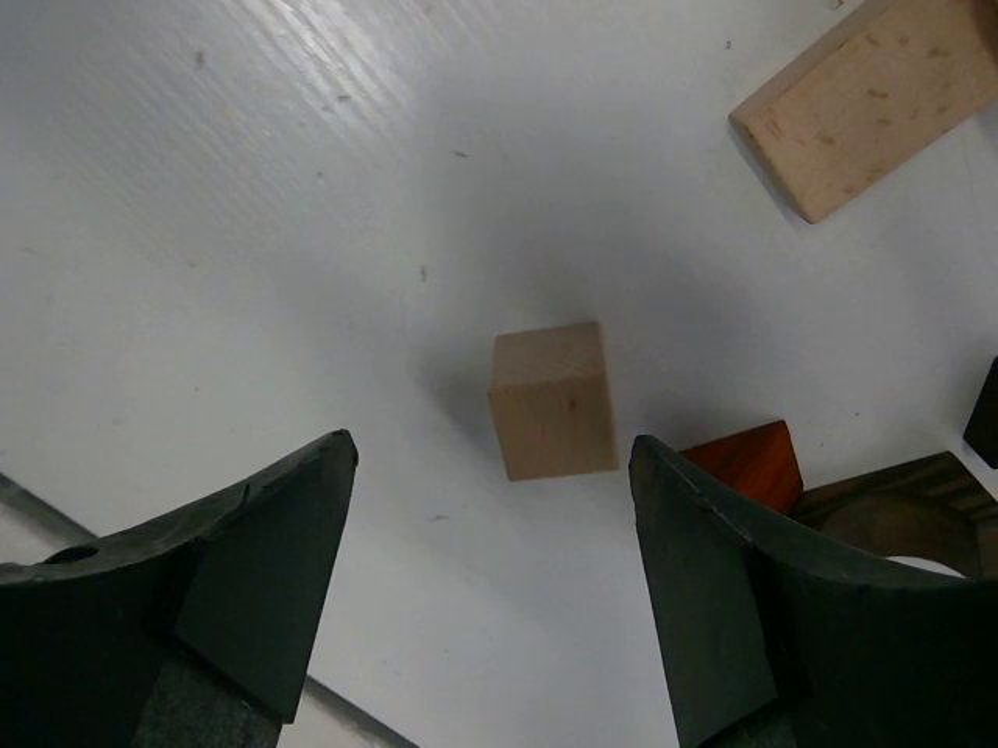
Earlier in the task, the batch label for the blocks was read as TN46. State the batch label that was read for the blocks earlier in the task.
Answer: TN46
In this wrist-cam shot, is the long tan block near <866, 103> right of the fingers? Yes or no?
Answer: Yes.
Looking at the gripper, is the dark block near <911, 507> off to its left or its right?
Answer: Right.
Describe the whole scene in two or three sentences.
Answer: Two dark gripper fingers reach in from the bottom of the view over a scuffed white surface, with a small light wooden block between and just beyond their tips. A larger speckled tan block lies at the upper right. Along the right side are a reddish-brown piece, a striped brown wooden item with a round opening, and part of a black object at the edge.
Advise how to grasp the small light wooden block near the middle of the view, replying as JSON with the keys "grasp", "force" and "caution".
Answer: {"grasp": "close the two fingers on opposite flat side faces", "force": "gentle but firm", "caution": "avoid bumping the reddish-brown piece beside the right finger"}
